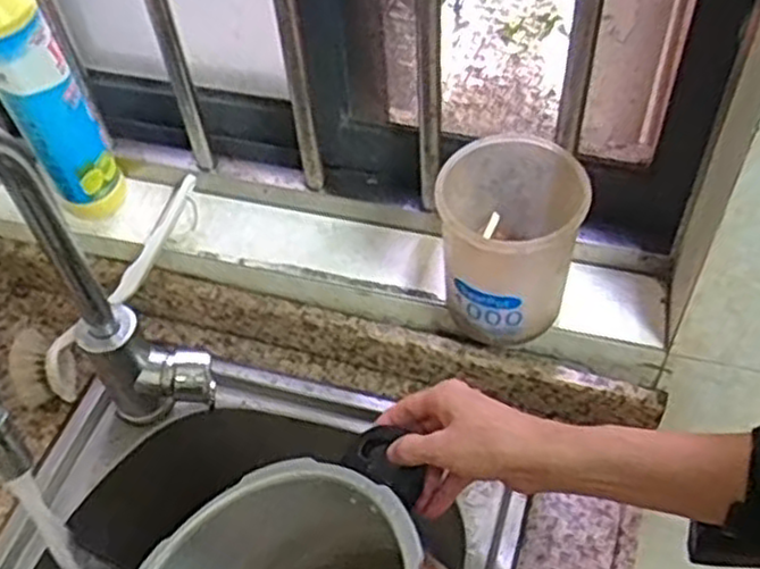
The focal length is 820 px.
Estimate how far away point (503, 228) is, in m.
0.55
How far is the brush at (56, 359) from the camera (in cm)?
70.0
